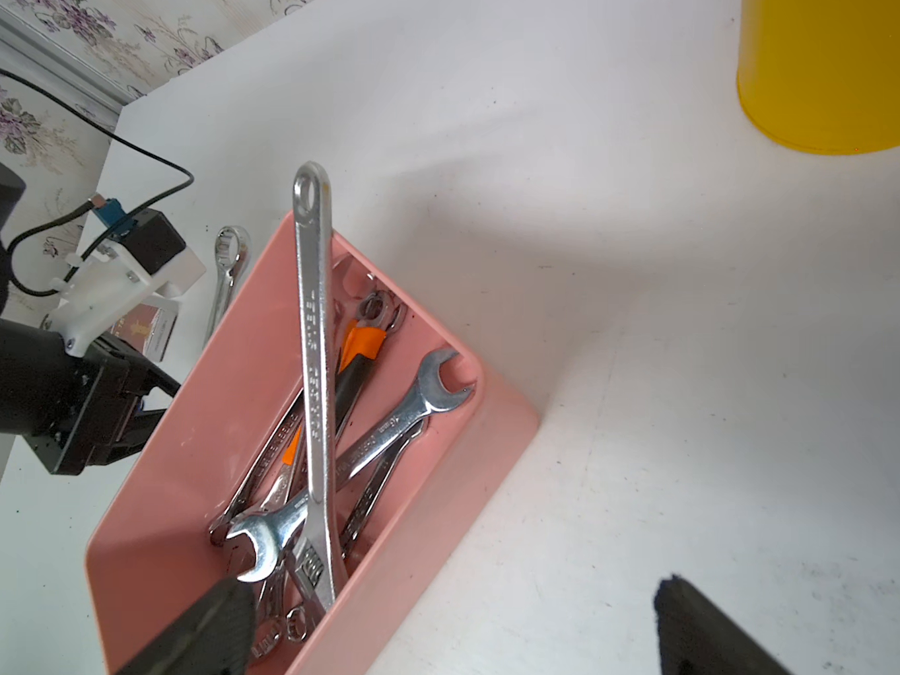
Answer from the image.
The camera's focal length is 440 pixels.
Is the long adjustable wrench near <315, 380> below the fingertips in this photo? no
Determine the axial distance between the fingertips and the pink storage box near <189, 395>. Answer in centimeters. about 16.8 cm
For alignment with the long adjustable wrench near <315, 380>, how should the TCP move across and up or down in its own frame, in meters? left by 0.064 m, down by 0.026 m
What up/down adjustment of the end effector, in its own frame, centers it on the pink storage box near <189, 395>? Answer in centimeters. down by 5.6 cm
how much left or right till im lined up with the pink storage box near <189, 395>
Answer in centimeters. left by 15.4 cm
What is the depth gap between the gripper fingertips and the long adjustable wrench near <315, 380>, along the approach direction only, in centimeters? about 13.4 cm
